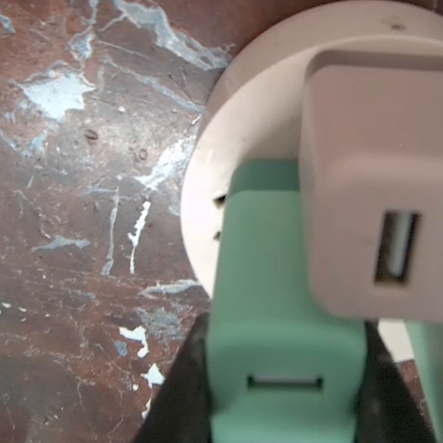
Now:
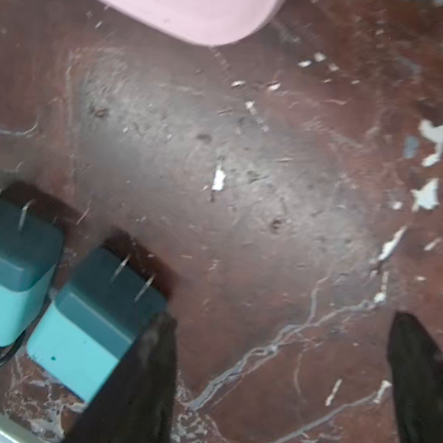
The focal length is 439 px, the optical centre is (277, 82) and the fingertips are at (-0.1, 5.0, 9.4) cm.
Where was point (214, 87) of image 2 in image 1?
out of view
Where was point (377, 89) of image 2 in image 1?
[68, 315]
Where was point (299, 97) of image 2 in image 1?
[8, 336]
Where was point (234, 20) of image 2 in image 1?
out of view
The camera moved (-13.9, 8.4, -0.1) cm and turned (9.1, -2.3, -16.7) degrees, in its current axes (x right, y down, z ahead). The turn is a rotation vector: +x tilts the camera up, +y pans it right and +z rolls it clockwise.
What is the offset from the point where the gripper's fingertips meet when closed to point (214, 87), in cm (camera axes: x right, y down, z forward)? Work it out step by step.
Match in image 1: out of view, so can't triangulate
Estimated depth ≈ 17.5 cm
Right of the camera = (x - centre x) · depth / focal length = (214 - 277) · 17.5 / 439 = -2.5 cm
Down from the camera = (y - centre y) · depth / focal length = (87 - 82) · 17.5 / 439 = 0.2 cm
Offset = (right, down, depth) - fingertips = (-2.5, 0.2, 17.5) - (-0.1, 5.0, 9.4) = (-2.4, -4.8, 8.1) cm
Between the fingers? no
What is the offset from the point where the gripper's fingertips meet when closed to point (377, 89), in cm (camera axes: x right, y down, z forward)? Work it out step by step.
Match in image 1: (68, 315)
Lens distortion: small
Corrected for the turn = (68, 315) rotated by (-9.1, 2.3, 16.7) degrees = (-1, 330)
Parallax in x = -1 - 377 = -378 px
Pixels from centre = -1 - 277 = -278 px
Depth = (focal length · move right - pixels from centre · move ahead) / parallax = (439 · (-13.9) - (-278) · (-0.1)) / (-378) = (-6102.1 - 27.8) / (-378) = -6129.9 / (-378) = 16.2 cm
Right of the camera = (x - centre x) · depth / focal length = (377 - 277) · 16.2 / 439 = 3.7 cm
Down from the camera = (y - centre y) · depth / focal length = (89 - 82) · 16.2 / 439 = 0.3 cm
Offset = (right, down, depth) - fingertips = (3.7, 0.3, 16.2) - (-0.1, 5.0, 9.4) = (3.8, -4.7, 6.8) cm
Between the fingers? no
